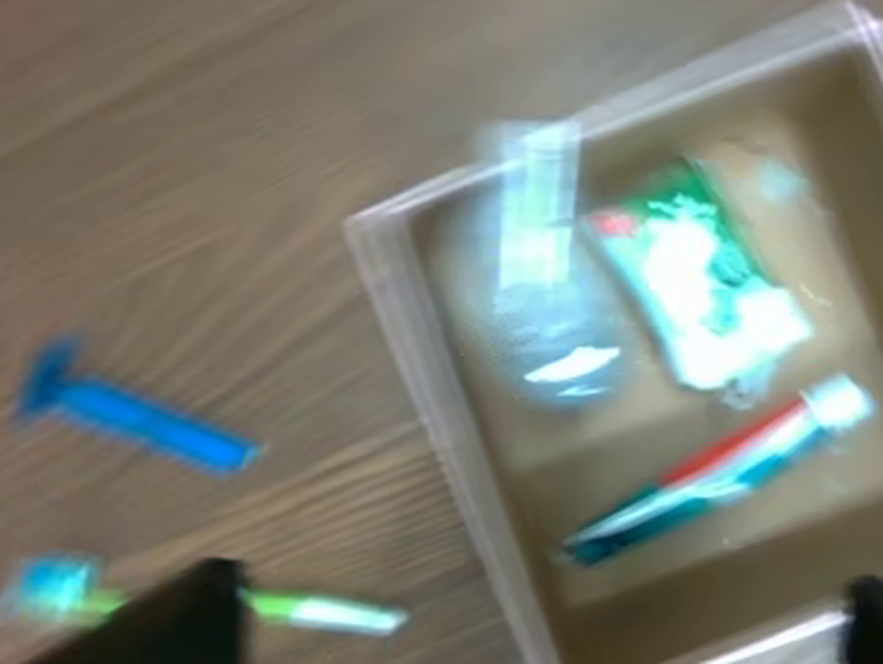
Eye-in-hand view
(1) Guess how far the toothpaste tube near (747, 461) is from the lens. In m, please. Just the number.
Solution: 0.34
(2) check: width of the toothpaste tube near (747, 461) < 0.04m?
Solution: yes
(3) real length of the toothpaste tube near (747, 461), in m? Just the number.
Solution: 0.15
